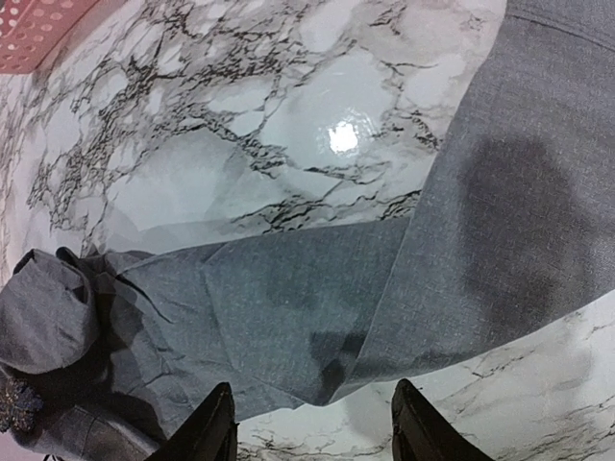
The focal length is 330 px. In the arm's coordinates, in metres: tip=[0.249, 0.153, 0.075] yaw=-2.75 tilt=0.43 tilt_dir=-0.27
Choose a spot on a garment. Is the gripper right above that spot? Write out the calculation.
Garment: at (306, 316)
Spot straight below the gripper: (343, 342)
Error right in the image: about -0.016 m
Error up in the image: about 0.012 m
Image right, in the arm's axes = (cos(yaw), sin(yaw)) = (cos(-2.75), sin(-2.75)) = (-0.924, -0.382)
Image up, in the arm's axes = (-sin(yaw), cos(yaw)) = (0.382, -0.924)
Move = error right * image right + error up * image up = -0.016 * (-0.924, -0.382) + 0.012 * (0.382, -0.924) = (0.019, -0.005) m
Goal = tip + move = (0.249, 0.153) + (0.019, -0.005) = (0.268, 0.148) m
Length of the move = sqrt(0.019^2 + (-0.005)^2) = 0.01965 m
Lined up (within 0.02 m)? 0.01965 < 0.02, so yes
